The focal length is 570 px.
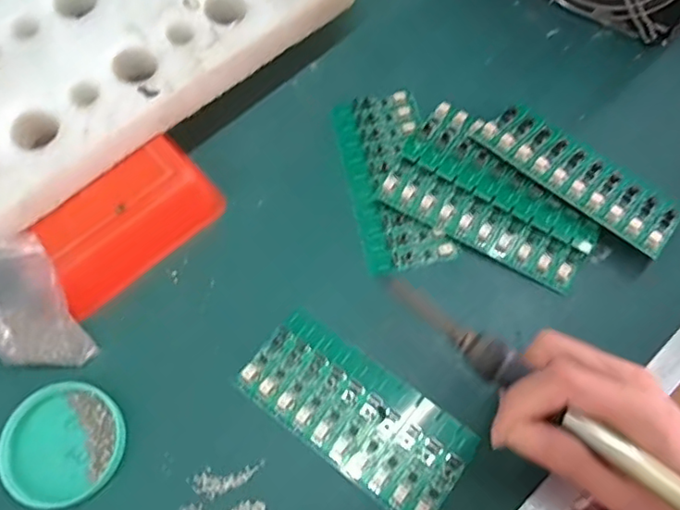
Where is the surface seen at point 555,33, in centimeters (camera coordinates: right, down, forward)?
(16.8, -17.2, 44.0)

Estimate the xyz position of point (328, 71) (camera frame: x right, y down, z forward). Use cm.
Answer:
(-0.8, -14.2, 44.4)

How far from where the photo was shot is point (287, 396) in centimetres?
33.6

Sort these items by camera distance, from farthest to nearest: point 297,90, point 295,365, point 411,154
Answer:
point 297,90, point 411,154, point 295,365

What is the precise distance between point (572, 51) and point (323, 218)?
236 millimetres

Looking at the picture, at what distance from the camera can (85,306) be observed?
0.346 meters

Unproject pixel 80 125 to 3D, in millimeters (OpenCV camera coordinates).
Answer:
(-155, -77, 346)

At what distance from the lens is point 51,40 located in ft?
1.196

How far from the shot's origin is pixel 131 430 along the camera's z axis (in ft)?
1.190

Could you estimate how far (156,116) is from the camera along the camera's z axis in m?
0.354

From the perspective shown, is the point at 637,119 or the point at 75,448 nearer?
the point at 75,448

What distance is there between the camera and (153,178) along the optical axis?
0.359 meters

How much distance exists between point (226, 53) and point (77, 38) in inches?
3.64

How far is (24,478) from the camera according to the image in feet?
1.058

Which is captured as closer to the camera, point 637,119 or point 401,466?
point 401,466

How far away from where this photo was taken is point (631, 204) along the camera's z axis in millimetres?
365

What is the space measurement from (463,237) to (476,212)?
0.83 inches

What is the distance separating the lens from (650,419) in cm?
25.0

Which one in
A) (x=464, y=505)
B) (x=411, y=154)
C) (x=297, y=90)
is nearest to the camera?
(x=464, y=505)

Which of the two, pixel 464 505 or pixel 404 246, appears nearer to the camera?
pixel 464 505

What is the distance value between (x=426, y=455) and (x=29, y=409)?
9.27 inches

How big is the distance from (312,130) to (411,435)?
22.2cm
